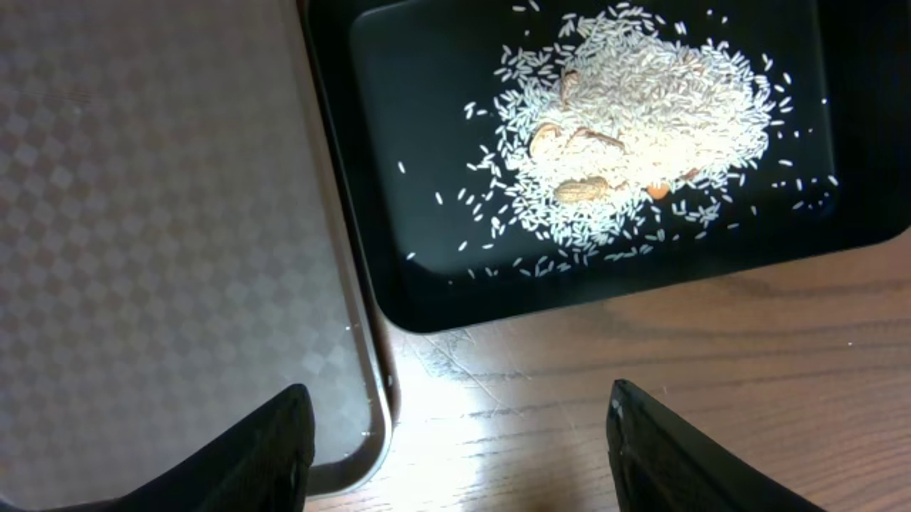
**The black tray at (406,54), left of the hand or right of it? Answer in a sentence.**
The lateral correction needed for the black tray at (406,54) is to the left.

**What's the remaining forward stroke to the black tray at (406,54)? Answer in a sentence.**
The black tray at (406,54) lies ahead of the gripper tips, along the gripper axis, by 0.207 m.

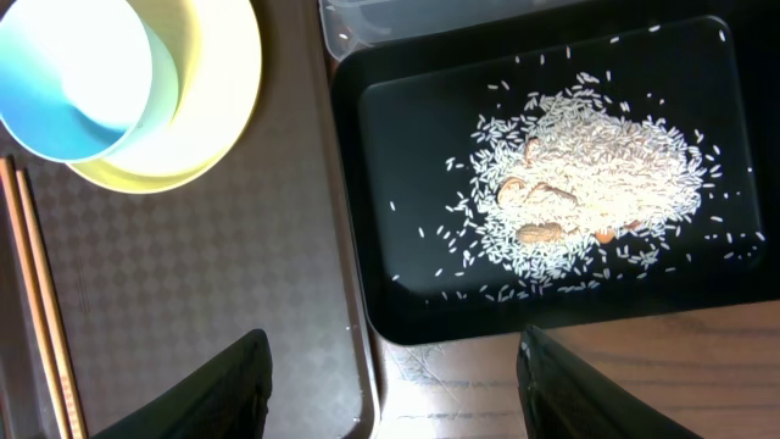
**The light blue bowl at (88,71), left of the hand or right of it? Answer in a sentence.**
The lateral correction needed for the light blue bowl at (88,71) is to the left.

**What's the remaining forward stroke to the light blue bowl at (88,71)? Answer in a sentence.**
The light blue bowl at (88,71) lies ahead of the gripper tips, along the gripper axis, by 0.243 m.

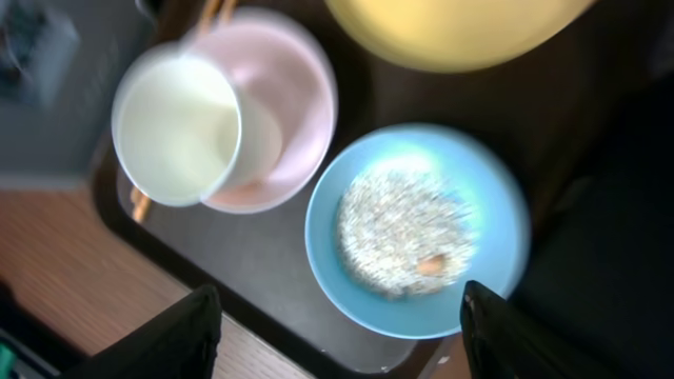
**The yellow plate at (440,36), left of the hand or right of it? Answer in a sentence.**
The lateral correction needed for the yellow plate at (440,36) is to the right.

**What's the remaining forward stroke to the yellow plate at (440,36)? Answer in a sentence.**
The yellow plate at (440,36) lies ahead of the gripper tips, along the gripper axis, by 0.181 m.

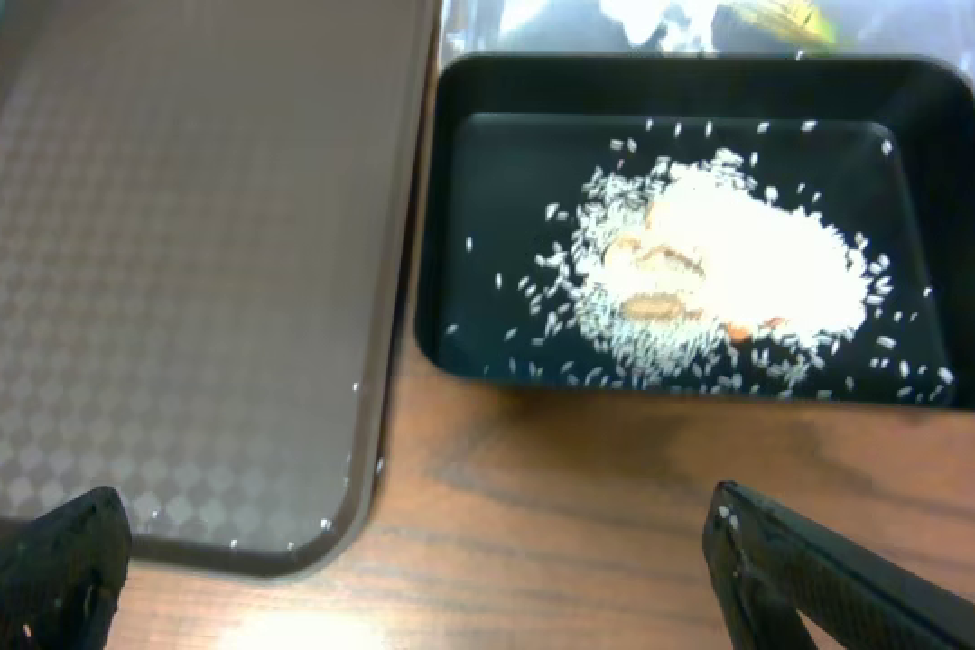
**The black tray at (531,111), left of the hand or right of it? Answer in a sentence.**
The lateral correction needed for the black tray at (531,111) is to the right.

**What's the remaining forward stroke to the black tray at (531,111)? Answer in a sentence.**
The black tray at (531,111) lies ahead of the gripper tips, along the gripper axis, by 0.301 m.

